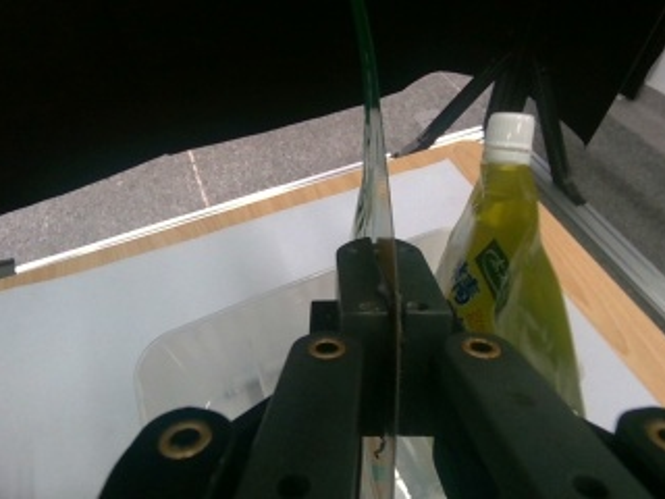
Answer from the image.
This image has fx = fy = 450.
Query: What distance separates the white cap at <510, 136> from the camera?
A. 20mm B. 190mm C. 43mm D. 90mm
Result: B
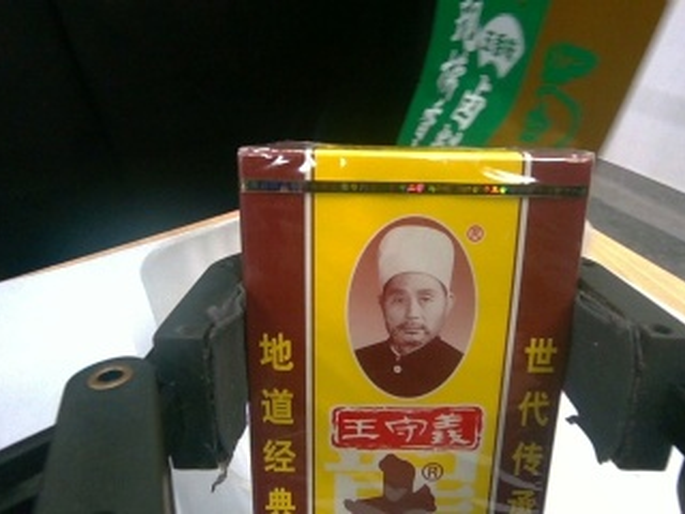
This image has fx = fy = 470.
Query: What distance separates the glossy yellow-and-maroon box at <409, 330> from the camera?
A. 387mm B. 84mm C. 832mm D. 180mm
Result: B
